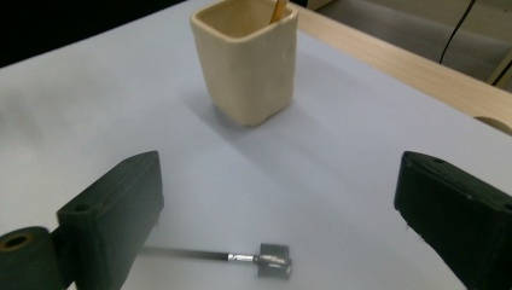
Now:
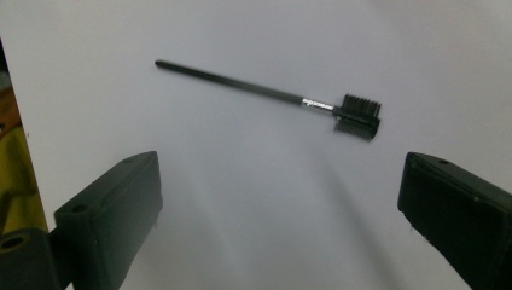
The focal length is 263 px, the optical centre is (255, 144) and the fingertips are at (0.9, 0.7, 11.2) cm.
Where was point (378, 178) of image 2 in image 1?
out of view
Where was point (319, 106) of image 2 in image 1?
[242, 260]
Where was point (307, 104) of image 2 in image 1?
[232, 259]
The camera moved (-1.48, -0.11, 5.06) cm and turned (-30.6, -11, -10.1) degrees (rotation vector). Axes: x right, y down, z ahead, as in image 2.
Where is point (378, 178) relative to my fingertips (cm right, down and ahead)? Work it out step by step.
Same point in image 1: out of view, so can't triangulate
Depth by eye: about 15.9 cm
Right of the camera = (x - centre x) * depth / focal length = (378 - 255) * 15.9 / 263 = 7.4 cm
Down from the camera = (y - centre y) * depth / focal length = (178 - 144) * 15.9 / 263 = 2.1 cm
From the fingertips = (right, down, depth) - fingertips = (7.4, 2.1, 15.9) - (0.9, 0.7, 11.2) = (6.5, 1.4, 4.7) cm
Between the fingers? no
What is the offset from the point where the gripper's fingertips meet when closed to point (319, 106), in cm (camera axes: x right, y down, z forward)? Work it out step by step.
Same point in image 1: (242, 260)
Lens distortion: small
Without the rotation = (242, 260) rotated by (30.6, 11, 10.1) degrees = (286, 114)
Parallax in x = 286 - 319 = -33 px
Pixels from centre = 286 - 255 = 31 px
Depth = (focal length * move right - pixels from centre * move ahead) / parallax = (263 * (-1.48) - 31 * 5.06) / (-33) = (-389.24 - 156.86) / (-33) = -546.1 / (-33) = 16.5 cm
Right of the camera = (x - centre x) * depth / focal length = (319 - 255) * 16.5 / 263 = 4.0 cm
Down from the camera = (y - centre y) * depth / focal length = (106 - 144) * 16.5 / 263 = -2.4 cm
From the fingertips = (right, down, depth) - fingertips = (4.0, -2.4, 16.5) - (0.9, 0.7, 11.2) = (3.1, -3.1, 5.3) cm
Between the fingers? no
